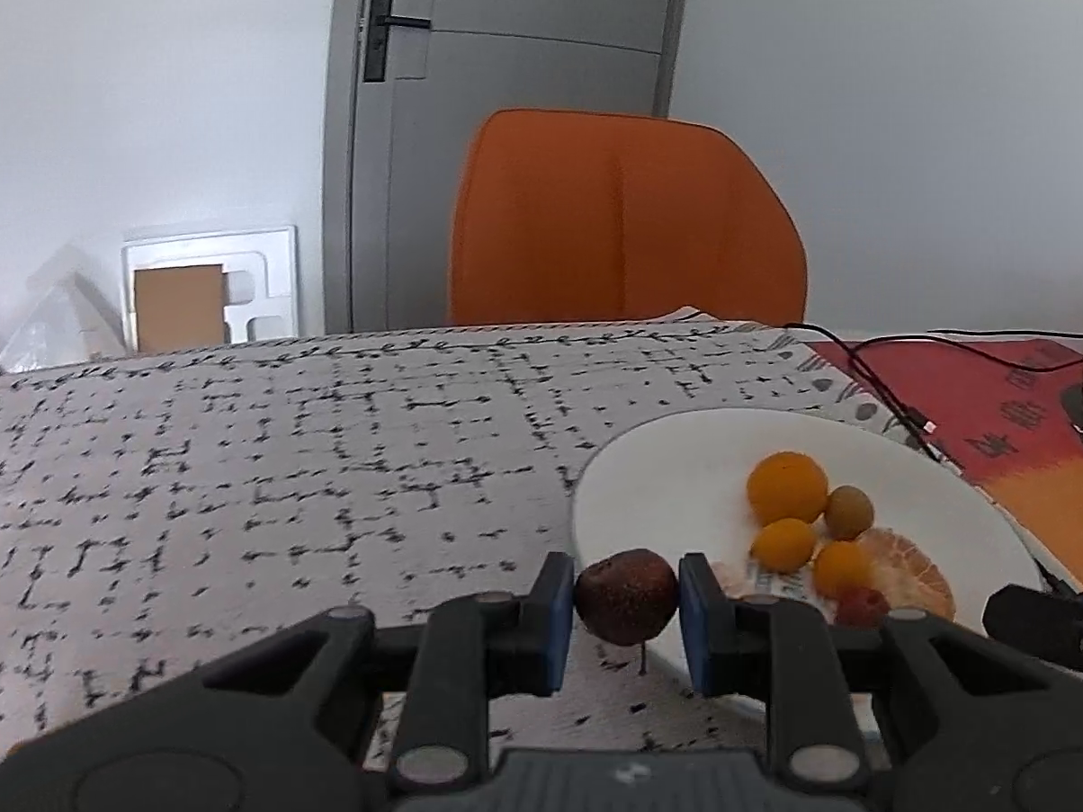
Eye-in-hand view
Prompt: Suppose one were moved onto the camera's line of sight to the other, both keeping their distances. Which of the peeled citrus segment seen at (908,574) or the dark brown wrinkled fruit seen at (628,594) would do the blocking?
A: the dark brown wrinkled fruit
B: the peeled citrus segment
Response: A

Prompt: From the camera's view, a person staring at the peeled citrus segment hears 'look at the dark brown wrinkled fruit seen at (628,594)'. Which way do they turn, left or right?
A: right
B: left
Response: B

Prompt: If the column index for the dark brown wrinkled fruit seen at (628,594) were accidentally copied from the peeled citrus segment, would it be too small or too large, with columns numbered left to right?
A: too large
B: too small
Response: A

